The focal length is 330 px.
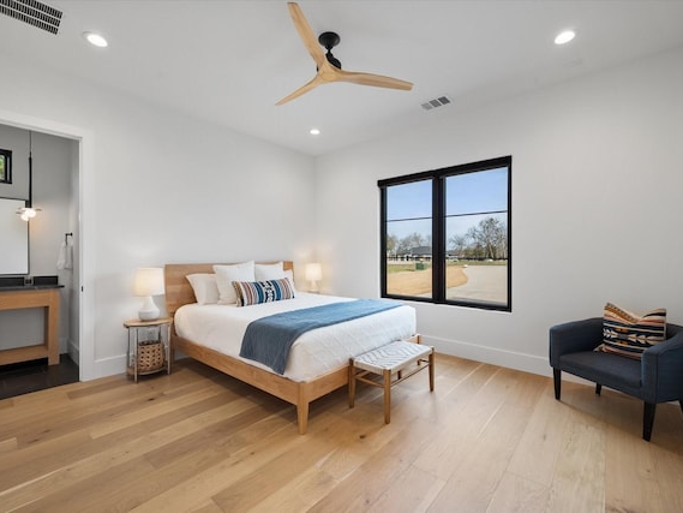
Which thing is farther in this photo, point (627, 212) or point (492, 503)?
point (627, 212)

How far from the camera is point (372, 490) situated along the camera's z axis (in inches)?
69.8

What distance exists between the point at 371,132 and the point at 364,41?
199 centimetres

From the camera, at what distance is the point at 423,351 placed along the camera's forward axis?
2.90 metres

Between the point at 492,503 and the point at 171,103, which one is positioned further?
the point at 171,103

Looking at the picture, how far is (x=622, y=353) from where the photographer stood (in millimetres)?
2700

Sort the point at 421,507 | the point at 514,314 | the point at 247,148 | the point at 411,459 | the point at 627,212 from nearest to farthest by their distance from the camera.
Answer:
the point at 421,507 → the point at 411,459 → the point at 627,212 → the point at 514,314 → the point at 247,148

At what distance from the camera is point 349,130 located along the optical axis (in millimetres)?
4512

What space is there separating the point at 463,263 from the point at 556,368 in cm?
157

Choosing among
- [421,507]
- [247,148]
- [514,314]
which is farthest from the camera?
[247,148]

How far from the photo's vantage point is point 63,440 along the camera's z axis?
2.18 m

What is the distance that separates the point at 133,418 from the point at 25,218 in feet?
10.1

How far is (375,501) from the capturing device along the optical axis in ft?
5.56

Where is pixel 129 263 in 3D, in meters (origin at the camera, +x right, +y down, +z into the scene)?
(-2.28, 0.07, 3.47)

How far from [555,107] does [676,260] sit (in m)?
1.73

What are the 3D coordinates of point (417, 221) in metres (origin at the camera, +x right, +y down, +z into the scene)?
(1.03, -0.48, 4.55)

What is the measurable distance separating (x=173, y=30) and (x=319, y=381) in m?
2.87

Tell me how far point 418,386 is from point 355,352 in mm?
834

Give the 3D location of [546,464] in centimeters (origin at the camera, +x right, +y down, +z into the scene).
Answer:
(123, 125, 202)

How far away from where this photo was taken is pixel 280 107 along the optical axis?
380cm

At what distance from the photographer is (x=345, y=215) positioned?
17.1 ft

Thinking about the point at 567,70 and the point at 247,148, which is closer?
the point at 567,70

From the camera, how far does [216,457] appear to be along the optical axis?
2045 mm
